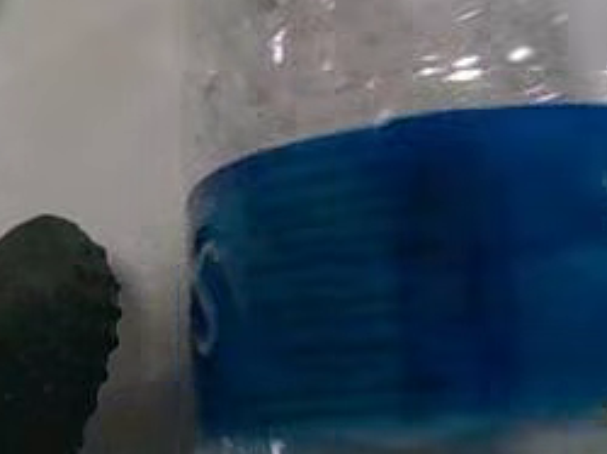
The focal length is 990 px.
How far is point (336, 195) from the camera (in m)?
0.075
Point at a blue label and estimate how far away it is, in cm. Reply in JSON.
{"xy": [462, 270], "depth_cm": 7.4}
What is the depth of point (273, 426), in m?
0.075
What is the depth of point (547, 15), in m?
0.089
